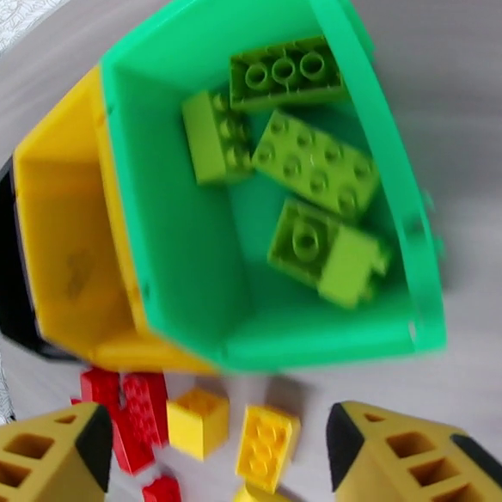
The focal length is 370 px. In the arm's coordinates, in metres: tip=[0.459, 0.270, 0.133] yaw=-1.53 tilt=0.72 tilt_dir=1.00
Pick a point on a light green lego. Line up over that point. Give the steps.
Light green lego: pixel (329, 172)
Where the gripper would land: (326, 346)
Gap right in the picture ≈ -0.008 m
Gap up in the picture ≈ 0.075 m
Picture right, in the arm's axes = (cos(yaw), sin(yaw)) = (cos(-1.53), sin(-1.53)) = (0.041, -0.999)
Picture up, in the arm's axes = (-sin(yaw), cos(yaw)) = (0.999, 0.041)
Move = gap right * picture right + gap up * picture up = -0.008 * (0.041, -0.999) + 0.075 * (0.999, 0.041) = (0.075, 0.011) m
Target = tip + move = (0.459, 0.270) + (0.075, 0.011) = (0.534, 0.281) m
Length of the move = sqrt(0.075^2 + 0.011^2) = 0.076 m
Lined up to begin with (within 0.02 m)? 0.076 >= 0.02, so no
